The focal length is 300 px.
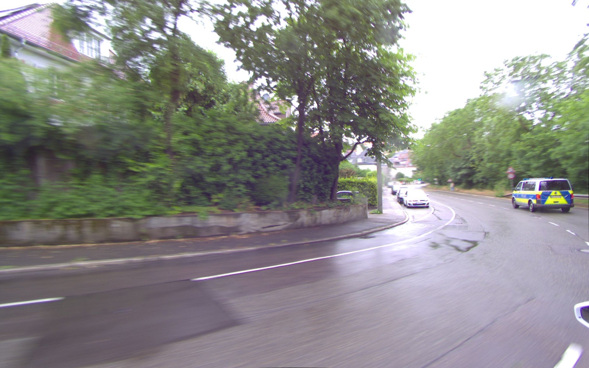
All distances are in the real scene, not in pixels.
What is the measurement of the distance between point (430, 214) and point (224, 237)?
44.0 ft

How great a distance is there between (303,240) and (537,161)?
28.8m

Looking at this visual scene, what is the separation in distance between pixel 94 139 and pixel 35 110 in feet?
4.44

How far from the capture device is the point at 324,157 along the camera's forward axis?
1268 centimetres

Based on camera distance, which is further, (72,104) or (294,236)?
(294,236)

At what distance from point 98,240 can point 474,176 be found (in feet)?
169

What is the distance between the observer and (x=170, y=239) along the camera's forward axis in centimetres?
828

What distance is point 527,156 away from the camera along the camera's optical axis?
30.5 metres

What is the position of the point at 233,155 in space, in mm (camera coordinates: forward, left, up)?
(9855, 2058, 969)

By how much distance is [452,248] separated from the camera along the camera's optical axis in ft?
27.0

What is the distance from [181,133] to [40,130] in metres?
3.30

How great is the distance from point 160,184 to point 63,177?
251cm

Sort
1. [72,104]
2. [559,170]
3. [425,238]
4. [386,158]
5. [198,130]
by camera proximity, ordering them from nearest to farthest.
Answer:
1. [72,104]
2. [198,130]
3. [425,238]
4. [386,158]
5. [559,170]

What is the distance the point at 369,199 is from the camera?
24.4 m

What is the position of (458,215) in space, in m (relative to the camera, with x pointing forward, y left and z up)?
(17.22, -9.20, -1.60)

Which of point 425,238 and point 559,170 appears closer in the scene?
point 425,238

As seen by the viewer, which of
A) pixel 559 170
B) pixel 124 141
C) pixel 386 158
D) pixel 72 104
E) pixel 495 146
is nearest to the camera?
pixel 72 104

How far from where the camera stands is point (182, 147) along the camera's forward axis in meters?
8.74

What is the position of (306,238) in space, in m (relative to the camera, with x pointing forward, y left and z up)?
(9.52, -0.32, -1.59)

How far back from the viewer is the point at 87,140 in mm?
8151

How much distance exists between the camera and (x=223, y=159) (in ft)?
32.2

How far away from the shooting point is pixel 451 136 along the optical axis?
50.3 meters

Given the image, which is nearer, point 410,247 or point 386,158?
point 410,247
